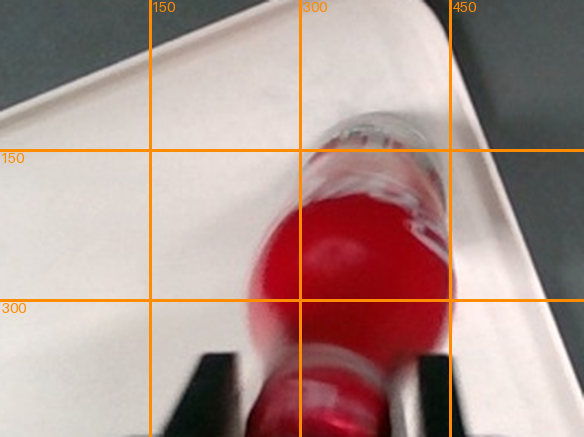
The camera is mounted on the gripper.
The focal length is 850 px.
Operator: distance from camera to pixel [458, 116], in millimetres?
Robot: ~304 millimeters
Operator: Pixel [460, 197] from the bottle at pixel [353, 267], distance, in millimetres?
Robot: ~133 millimeters
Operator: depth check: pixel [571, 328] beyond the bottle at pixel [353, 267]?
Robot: yes
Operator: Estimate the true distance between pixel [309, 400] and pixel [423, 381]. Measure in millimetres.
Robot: ~19 millimeters
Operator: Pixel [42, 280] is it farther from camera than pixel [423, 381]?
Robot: yes
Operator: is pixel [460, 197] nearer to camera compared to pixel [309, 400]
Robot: no
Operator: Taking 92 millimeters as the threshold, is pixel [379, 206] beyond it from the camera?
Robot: yes
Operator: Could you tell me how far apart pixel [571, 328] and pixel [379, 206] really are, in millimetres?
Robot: ~151 millimeters
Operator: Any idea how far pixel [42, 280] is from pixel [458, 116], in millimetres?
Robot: ~177 millimeters
